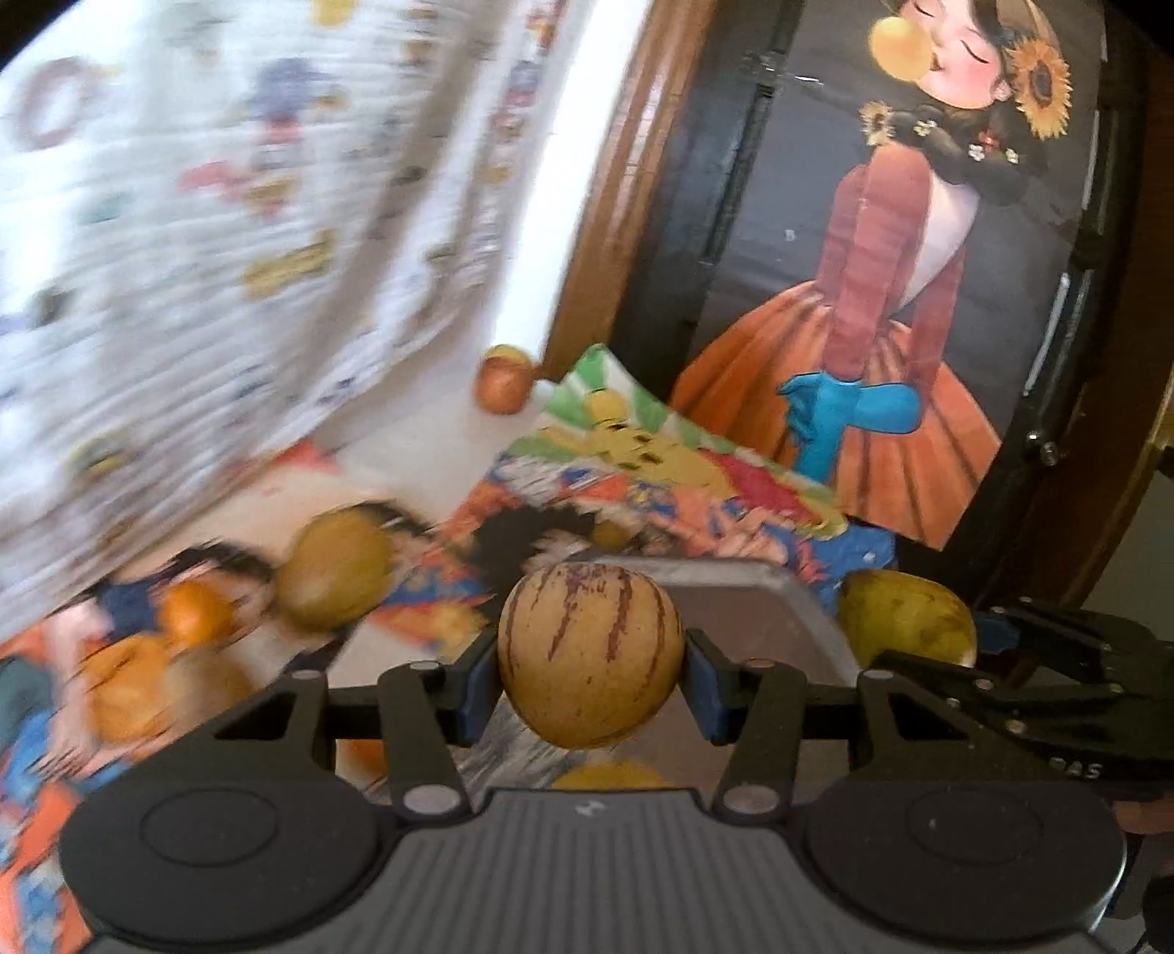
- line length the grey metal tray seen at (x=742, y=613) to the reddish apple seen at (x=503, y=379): 13.7in.
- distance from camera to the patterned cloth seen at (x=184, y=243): 6.4in.
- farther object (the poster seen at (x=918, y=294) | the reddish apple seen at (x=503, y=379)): The poster.
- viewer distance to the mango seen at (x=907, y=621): 7.3in.
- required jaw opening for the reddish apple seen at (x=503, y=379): 2.6in.
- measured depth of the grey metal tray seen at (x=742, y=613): 14.6in.
